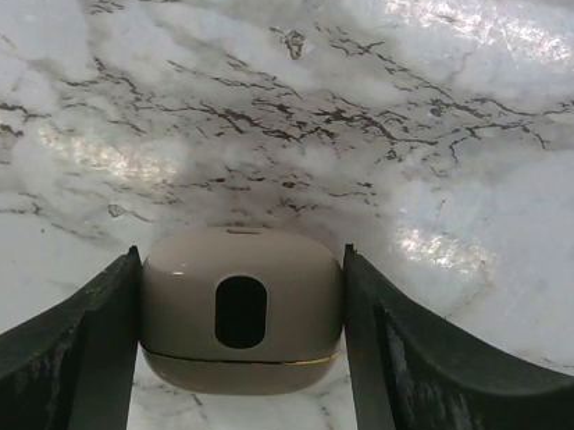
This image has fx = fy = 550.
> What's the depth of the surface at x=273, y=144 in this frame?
0.151 m
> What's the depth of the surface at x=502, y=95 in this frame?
0.144 m
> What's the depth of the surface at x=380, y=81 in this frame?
0.144 m
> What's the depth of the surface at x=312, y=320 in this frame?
0.136 m
